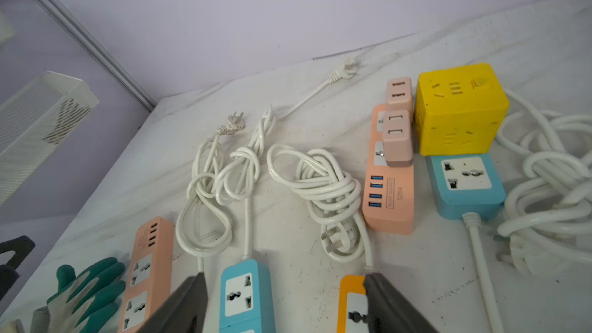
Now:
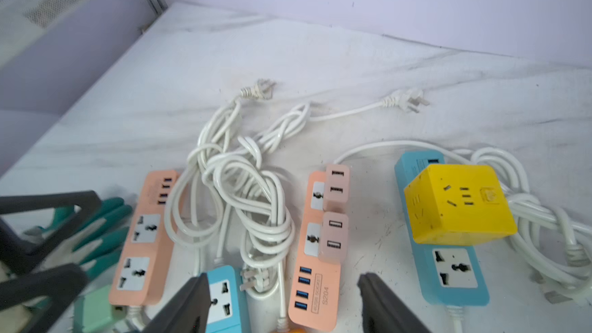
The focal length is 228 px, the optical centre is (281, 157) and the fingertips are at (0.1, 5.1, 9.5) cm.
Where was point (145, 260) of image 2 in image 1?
[144, 294]
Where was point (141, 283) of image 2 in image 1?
[142, 315]
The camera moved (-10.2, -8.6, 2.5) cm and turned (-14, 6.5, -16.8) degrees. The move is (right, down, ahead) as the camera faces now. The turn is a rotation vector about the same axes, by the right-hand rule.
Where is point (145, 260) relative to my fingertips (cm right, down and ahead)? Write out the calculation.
In image 1: (144, 294)
Lens distortion: small
Without the rotation = (144, 294) rotated by (14, -6.5, 16.8) degrees = (94, 189)
Parallax in y = 189 - 260 = -71 px
Pixels from centre = 189 - 157 = 32 px
Depth = (focal length * move down - pixels from centre * move ahead) / parallax = (228 * (-8.6) - 32 * 2.5) / (-71) = (-1960.8 - 80) / (-71) = -2040.8 / (-71) = 28.7 cm
Right of the camera ≈ -17.1 cm
Down from the camera ≈ 12.0 cm
Offset = (right, down, depth) - fingertips = (-17.1, 12.0, 28.7) - (0.1, 5.1, 9.5) = (-17.2, 6.9, 19.2) cm
Between the fingers? no
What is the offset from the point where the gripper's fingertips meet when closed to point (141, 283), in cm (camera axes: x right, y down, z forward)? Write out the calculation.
In image 1: (142, 315)
Lens distortion: small
Without the rotation = (142, 315) rotated by (14, -6.5, 16.8) degrees = (90, 206)
Parallax in y = 206 - 283 = -77 px
Pixels from centre = 206 - 157 = 49 px
Depth = (focal length * move down - pixels from centre * move ahead) / parallax = (228 * (-8.6) - 49 * 2.5) / (-77) = (-1960.8 - 122.5) / (-77) = -2083.3 / (-77) = 27.1 cm
Right of the camera ≈ -16.8 cm
Down from the camera ≈ 14.1 cm
Offset = (right, down, depth) - fingertips = (-16.8, 14.1, 27.1) - (0.1, 5.1, 9.5) = (-16.9, 9.0, 17.6) cm
Between the fingers? no
